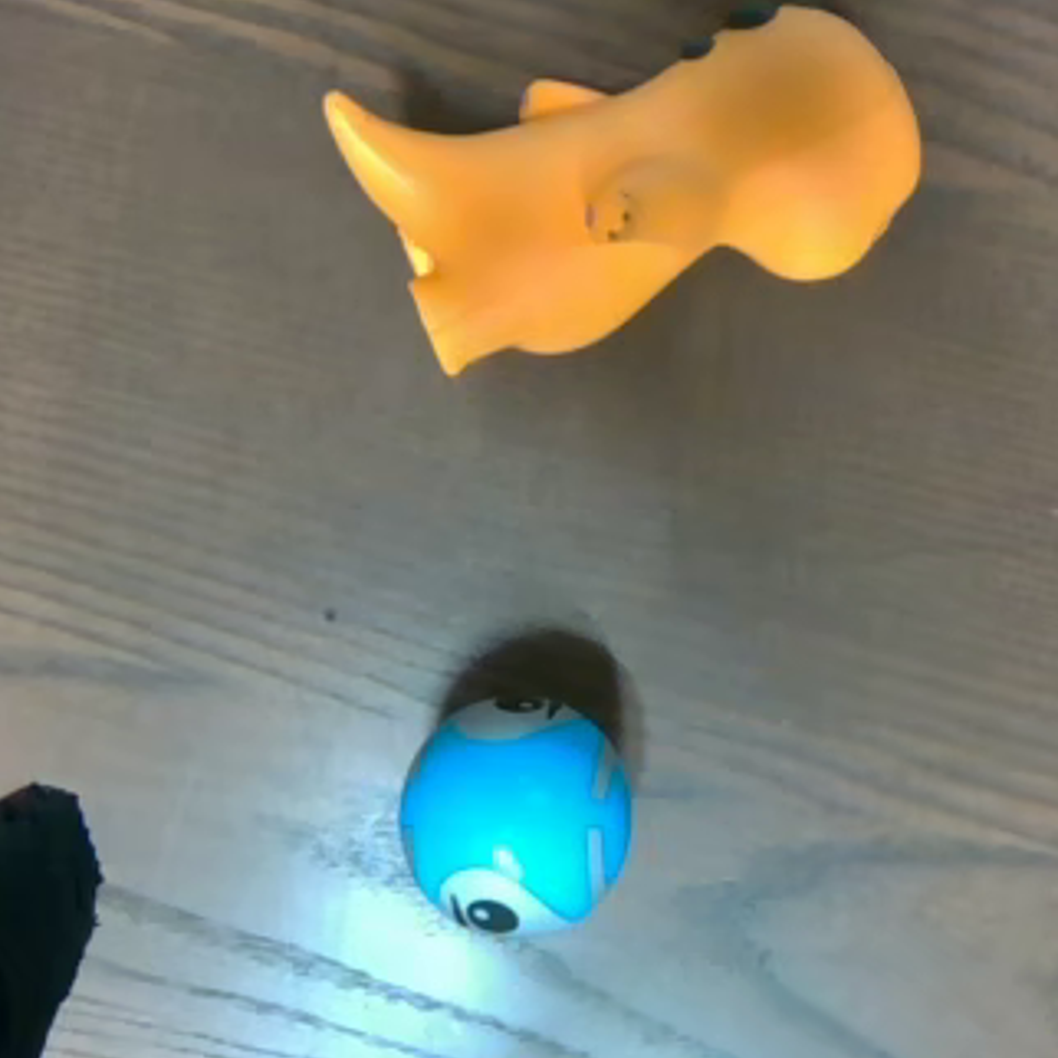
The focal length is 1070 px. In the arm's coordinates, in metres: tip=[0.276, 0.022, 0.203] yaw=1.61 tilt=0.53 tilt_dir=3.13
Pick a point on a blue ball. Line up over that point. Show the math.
Blue ball: pixel (517, 786)
Spot straight below the gripper: (552, 646)
Offset right in the picture ≈ -0.009 m
Offset up in the picture ≈ -0.028 m
Picture right, in the arm's axes = (cos(yaw), sin(yaw)) = (cos(1.61), sin(1.61)) = (-0.039, 0.999)
Picture up, in the arm's axes = (-sin(yaw), cos(yaw)) = (-0.999, -0.039)
Move = offset right · picture right + offset up · picture up = -0.009 · (-0.039, 0.999) + (-0.028) · (-0.999, -0.039) = (0.028, -0.008) m
Goal = tip + move = (0.276, 0.022) + (0.028, -0.008) = (0.304, 0.014) m
Length of the move = √(0.028² + (-0.008)²) = 0.029 m
Already lined up (within 0.02 m)? 0.029 ≥ 0.02, so no
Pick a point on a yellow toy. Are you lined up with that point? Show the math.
Yellow toy: pixel (750, 156)
Spot straight below the gripper: (552, 646)
Offset right in the picture ≈ 0.046 m
Offset up in the picture ≈ 0.123 m
Picture right, in the arm's axes = (cos(yaw), sin(yaw)) = (cos(1.61), sin(1.61)) = (-0.039, 0.999)
Picture up, in the arm's axes = (-sin(yaw), cos(yaw)) = (-0.999, -0.039)
Move = offset right · picture right + offset up · picture up = 0.046 · (-0.039, 0.999) + 0.123 · (-0.999, -0.039) = (-0.125, 0.041) m
Goal = tip + move = (0.276, 0.022) + (-0.125, 0.041) = (0.151, 0.063) m
Length of the move = √((-0.125)² + 0.041²) = 0.132 m
Lined up (within 0.02 m)? 0.132 ≥ 0.02, so no
